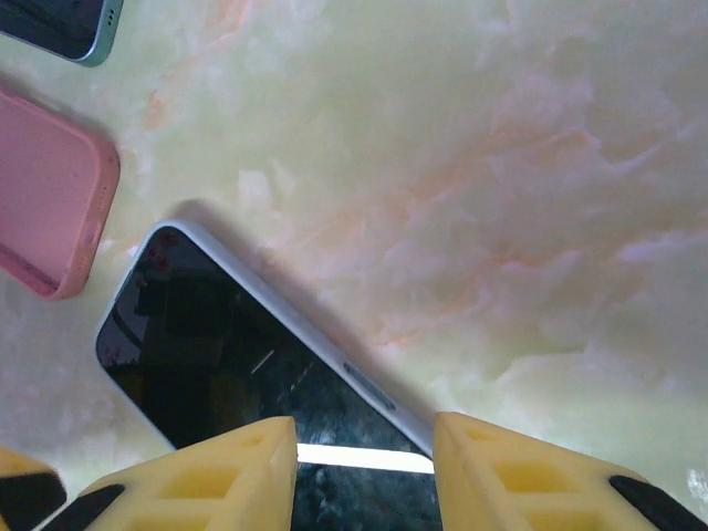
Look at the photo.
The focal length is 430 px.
If you had to point to where the phone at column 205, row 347 isn't, would you point left or right of centre? right
Would cropping away the right half of the photo leave the phone in it? yes
Does a rightward nudge carry the pink case at column 60, row 170 away from the centre or toward the centre of the image? toward the centre
